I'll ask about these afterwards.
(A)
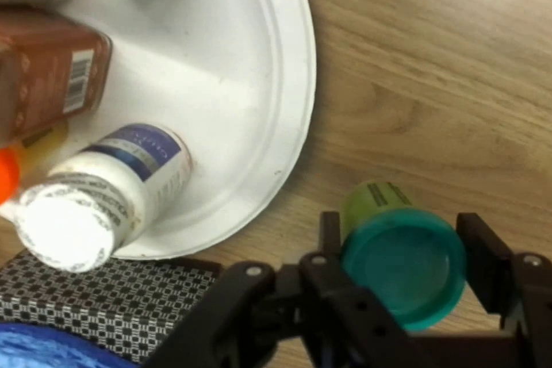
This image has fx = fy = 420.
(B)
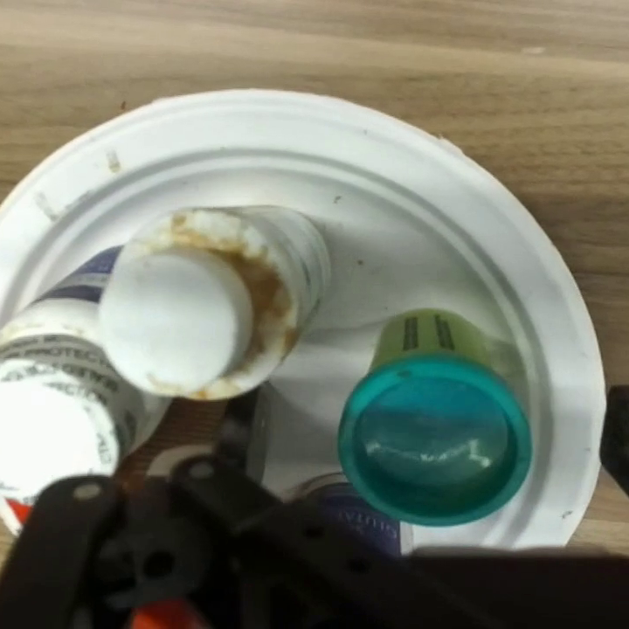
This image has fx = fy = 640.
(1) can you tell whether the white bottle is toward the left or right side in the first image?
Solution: left
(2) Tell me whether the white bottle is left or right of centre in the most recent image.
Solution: left
